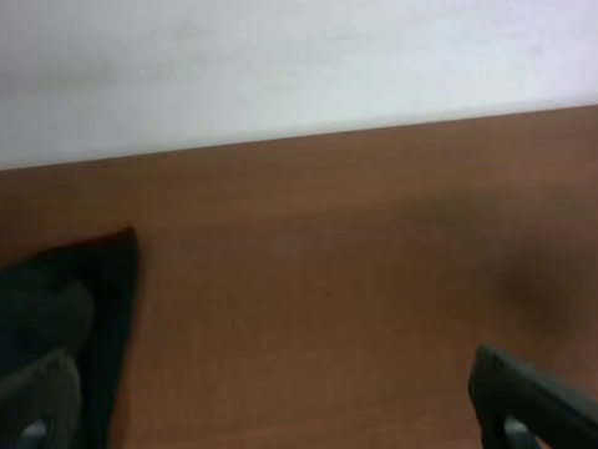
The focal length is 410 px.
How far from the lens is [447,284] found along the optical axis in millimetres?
448

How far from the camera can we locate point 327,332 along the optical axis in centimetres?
41.4

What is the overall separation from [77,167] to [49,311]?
0.961 feet

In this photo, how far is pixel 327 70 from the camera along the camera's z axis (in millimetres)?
533

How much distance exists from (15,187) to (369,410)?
1.800ft

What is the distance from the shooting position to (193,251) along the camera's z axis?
48.0 cm

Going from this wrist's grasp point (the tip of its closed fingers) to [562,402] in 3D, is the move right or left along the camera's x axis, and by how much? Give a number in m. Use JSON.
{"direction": "right", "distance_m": 0.049}

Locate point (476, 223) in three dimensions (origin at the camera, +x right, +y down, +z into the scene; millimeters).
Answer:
(214, -1, 499)

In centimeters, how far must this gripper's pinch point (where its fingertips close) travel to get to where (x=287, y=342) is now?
32.4

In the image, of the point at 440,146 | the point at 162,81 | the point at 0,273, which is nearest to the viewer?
the point at 0,273

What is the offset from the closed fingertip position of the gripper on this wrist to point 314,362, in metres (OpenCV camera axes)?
(0.020, 0.100, 0.300)

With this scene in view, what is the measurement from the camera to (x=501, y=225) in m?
0.497

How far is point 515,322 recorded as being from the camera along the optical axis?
0.419 m

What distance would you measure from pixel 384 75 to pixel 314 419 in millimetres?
433

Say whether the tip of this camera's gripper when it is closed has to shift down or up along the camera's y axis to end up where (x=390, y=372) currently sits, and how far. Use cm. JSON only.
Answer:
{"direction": "down", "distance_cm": 10.7}

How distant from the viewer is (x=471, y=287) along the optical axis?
1.460ft

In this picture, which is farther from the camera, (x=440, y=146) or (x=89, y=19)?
(x=440, y=146)

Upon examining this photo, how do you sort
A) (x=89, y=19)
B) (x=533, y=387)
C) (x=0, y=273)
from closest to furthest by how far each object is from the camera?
(x=533, y=387) < (x=0, y=273) < (x=89, y=19)

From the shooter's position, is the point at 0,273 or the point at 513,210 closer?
the point at 0,273

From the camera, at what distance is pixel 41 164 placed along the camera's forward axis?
0.581 meters

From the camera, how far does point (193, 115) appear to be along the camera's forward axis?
1.825 feet

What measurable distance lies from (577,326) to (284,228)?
32.3 centimetres

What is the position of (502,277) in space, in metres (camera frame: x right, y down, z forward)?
(0.223, 0.058, 0.453)

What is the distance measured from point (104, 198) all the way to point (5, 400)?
518 mm

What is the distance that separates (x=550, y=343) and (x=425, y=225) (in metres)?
0.176

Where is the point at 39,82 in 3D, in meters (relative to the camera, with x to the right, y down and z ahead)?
(-0.326, -0.178, 0.488)

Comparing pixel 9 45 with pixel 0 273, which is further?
pixel 9 45
